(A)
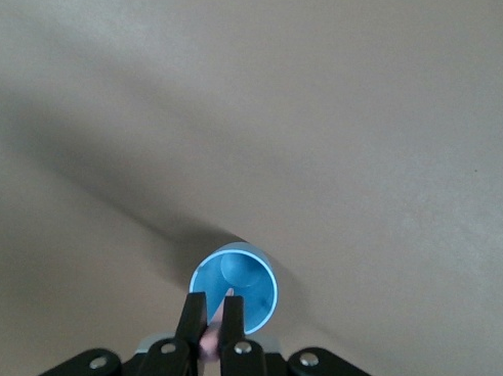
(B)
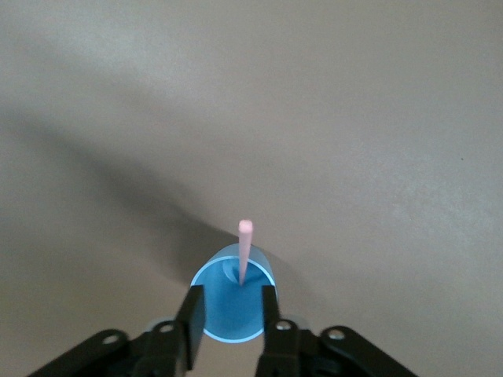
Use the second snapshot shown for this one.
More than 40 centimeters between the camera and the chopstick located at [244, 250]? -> no
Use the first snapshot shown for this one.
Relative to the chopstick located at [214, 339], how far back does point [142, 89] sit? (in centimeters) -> Point [142, 89] is farther by 32.2 centimeters.
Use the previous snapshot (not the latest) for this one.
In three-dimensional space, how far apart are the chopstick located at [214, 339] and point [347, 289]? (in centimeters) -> 34.4 centimeters
